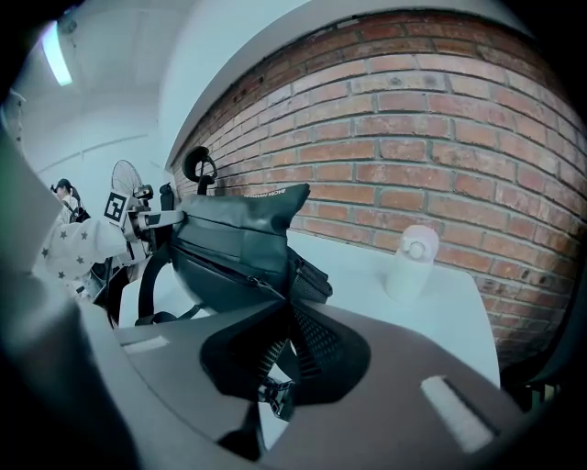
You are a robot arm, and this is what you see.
pixel x=282, y=256 depth estimate:
5.3 in.
depth of pixel x=382, y=148:
10.6 in.
true distance pixel x=354, y=287 to pixel x=348, y=260:
4.0 in.
pixel x=343, y=286 or pixel x=348, y=260 farther away:
Pixel x=348, y=260.
camera-to-pixel x=379, y=270 distance:
11.6 in.
depth to pixel x=354, y=287:
10.5 in.
pixel x=397, y=221 depth estimate:
12.1 in.
